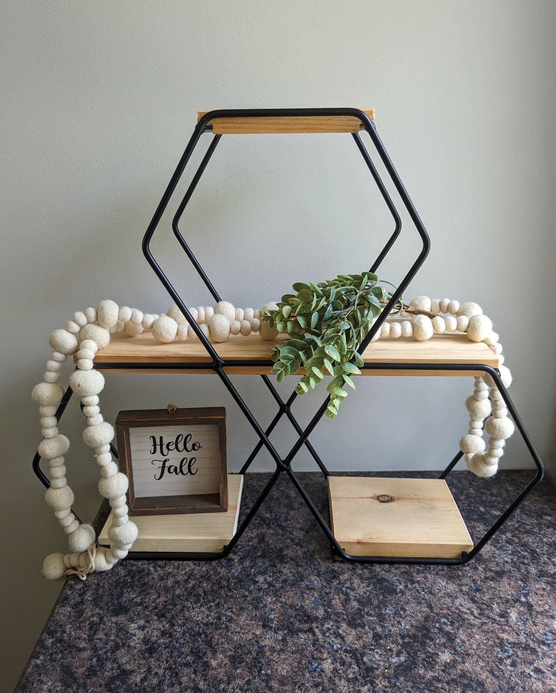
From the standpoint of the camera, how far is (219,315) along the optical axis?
70 cm

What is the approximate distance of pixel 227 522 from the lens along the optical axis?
0.79 metres

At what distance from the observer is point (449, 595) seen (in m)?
0.69

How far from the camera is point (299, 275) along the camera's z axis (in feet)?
2.89

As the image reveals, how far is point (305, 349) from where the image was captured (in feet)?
2.06

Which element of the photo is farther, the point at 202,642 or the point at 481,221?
the point at 481,221

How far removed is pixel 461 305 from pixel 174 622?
65cm

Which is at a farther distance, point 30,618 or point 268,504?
point 30,618

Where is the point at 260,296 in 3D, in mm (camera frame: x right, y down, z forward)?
(-33, -94, 893)

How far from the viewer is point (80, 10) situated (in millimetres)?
746

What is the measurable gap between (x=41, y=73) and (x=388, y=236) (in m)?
0.63

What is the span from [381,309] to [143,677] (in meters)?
0.55

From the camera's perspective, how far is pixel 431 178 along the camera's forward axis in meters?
0.83

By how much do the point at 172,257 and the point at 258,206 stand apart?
0.18 meters

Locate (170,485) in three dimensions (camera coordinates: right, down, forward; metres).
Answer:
(-0.18, 0.23, 0.79)

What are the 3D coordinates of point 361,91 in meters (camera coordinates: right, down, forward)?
(0.14, -0.42, 0.79)

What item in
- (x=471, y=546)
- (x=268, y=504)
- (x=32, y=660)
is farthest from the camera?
(x=268, y=504)

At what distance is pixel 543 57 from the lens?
0.78 m

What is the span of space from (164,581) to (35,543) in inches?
18.8

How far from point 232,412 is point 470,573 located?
494mm

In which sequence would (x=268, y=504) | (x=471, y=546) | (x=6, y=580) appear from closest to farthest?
1. (x=471, y=546)
2. (x=268, y=504)
3. (x=6, y=580)

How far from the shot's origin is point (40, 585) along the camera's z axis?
3.50ft

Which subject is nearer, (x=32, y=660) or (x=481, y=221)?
(x=32, y=660)
